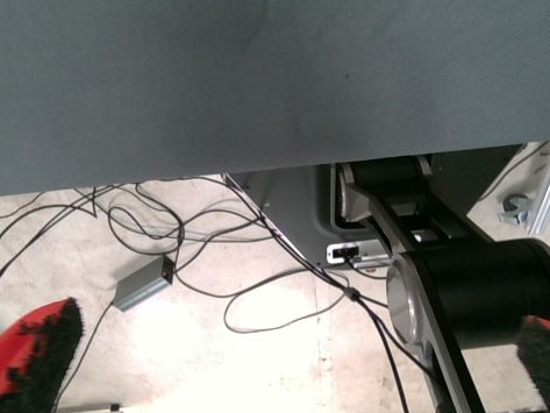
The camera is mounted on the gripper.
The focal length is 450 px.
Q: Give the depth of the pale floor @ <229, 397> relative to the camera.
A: Somewhere near 1.85 m.
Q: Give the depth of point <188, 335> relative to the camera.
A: Somewhere near 1.61 m.
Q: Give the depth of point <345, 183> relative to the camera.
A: Somewhere near 0.85 m.
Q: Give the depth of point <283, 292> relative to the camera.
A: Somewhere near 1.51 m.
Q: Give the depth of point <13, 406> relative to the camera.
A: Somewhere near 0.07 m.
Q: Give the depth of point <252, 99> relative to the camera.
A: Somewhere near 0.20 m.
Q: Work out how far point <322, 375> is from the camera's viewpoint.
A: It's 1.81 m away.
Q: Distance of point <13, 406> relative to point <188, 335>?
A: 1.62 m or so.
